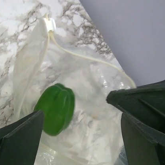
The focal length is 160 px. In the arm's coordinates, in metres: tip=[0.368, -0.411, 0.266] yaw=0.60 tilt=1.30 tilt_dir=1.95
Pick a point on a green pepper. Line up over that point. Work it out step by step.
Green pepper: pixel (55, 113)
Where the gripper would land: (12, 136)
Gap right in the image: about 0.033 m
Gap up in the image: about 0.032 m
Image right, in the arm's axes = (cos(yaw), sin(yaw)) = (cos(0.60), sin(0.60)) = (0.825, 0.565)
Image up, in the arm's axes = (-sin(yaw), cos(yaw)) = (-0.565, 0.825)
Move = gap right * image right + gap up * image up = 0.033 * (0.825, 0.565) + 0.032 * (-0.565, 0.825) = (0.009, 0.045) m
Goal = tip + move = (0.368, -0.411) + (0.009, 0.045) = (0.377, -0.366) m
Distance to move = sqrt(0.009^2 + 0.045^2) = 0.046 m
Lined up before the move (within 0.02 m)? 0.046 >= 0.02, so no
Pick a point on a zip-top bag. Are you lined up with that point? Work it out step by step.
Zip-top bag: pixel (90, 131)
Where the gripper would land: (12, 136)
Gap right in the image: about 0.215 m
Gap up in the image: about 0.030 m
Image right, in the arm's axes = (cos(yaw), sin(yaw)) = (cos(0.60), sin(0.60)) = (0.825, 0.565)
Image up, in the arm's axes = (-sin(yaw), cos(yaw)) = (-0.565, 0.825)
Move = gap right * image right + gap up * image up = 0.215 * (0.825, 0.565) + 0.030 * (-0.565, 0.825) = (0.160, 0.146) m
Goal = tip + move = (0.368, -0.411) + (0.160, 0.146) = (0.528, -0.265) m
Distance to move = sqrt(0.160^2 + 0.146^2) = 0.217 m
Lined up (within 0.02 m)? 0.217 >= 0.02, so no
